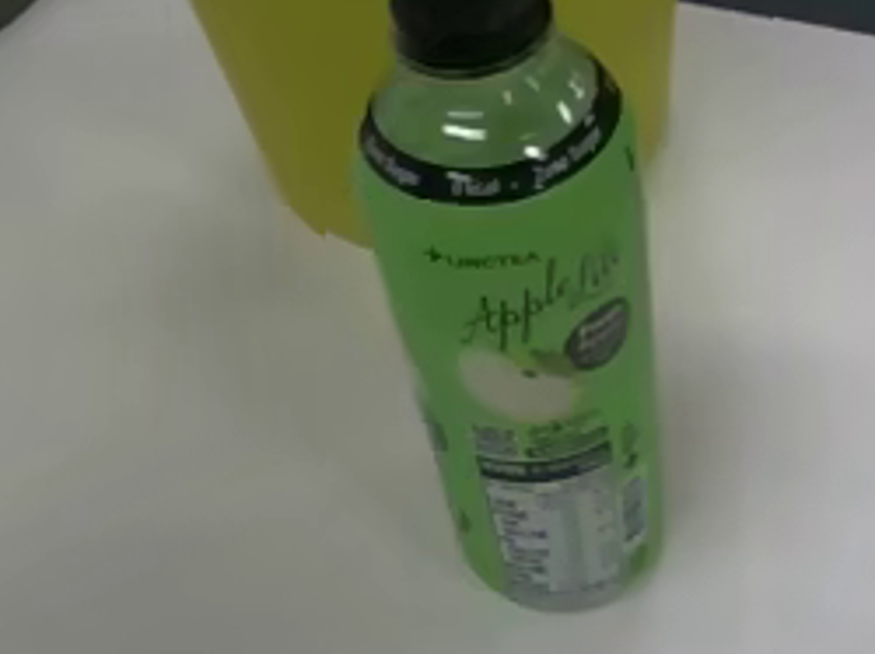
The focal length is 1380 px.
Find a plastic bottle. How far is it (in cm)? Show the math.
Location: (502, 201)
Edge pixels: (383, 267), (643, 232)
Size in the image = √((643 − 383)² + (267 − 232)²) = 262 px
Actual size ≈ 5.7 cm
Distance = focal length × actual size / size in the image = 1380 × 5.7 / 262 = 30.0 cm
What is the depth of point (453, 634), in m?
0.404
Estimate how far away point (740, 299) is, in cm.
46.6
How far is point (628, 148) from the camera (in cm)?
28.8
